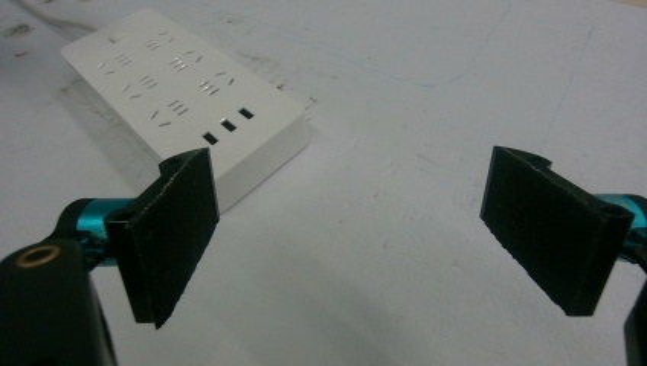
The z-distance from the camera to the spot at pixel [632, 176] is 8 inches.
Measured from the camera, the closer of the spot at pixel [392, 95] and the spot at pixel [179, 292] is the spot at pixel [179, 292].
Relative to the camera, the spot at pixel [318, 17] sits at a depth of 13 inches.
Checking the spot at pixel [557, 19] against the spot at pixel [191, 295], the one with less depth is the spot at pixel [191, 295].
Measured from the camera, the spot at pixel [319, 16] is 13 inches away.
Measured point to point, the spot at pixel [319, 16] and the spot at pixel [191, 295] are 11 inches apart.
